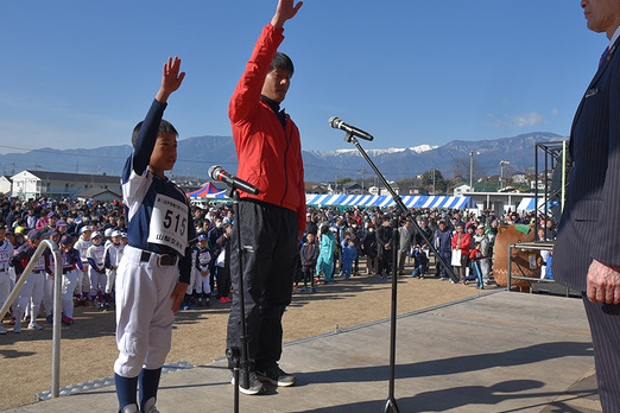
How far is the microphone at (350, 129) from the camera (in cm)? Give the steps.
Edge pixels: (329, 119), (372, 141)
Actual size parallel to the image plane ≈ 36.1 cm
Apparent size = sqrt((372 - 329)^2 + (141 - 119)^2) = 48 px
Focal length ≈ 500 px
Depth = focal length * actual size / apparent size = 500 * 36.1 / 48 = 376.0 cm
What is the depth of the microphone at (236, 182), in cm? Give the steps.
Edge pixels: (208, 169), (258, 194)
Actual size parallel to the image plane ≈ 33.1 cm
Apparent size = sqrt((258 - 208)^2 + (194 - 169)^2) = 56 px
Depth = focal length * actual size / apparent size = 500 * 33.1 / 56 = 295.5 cm
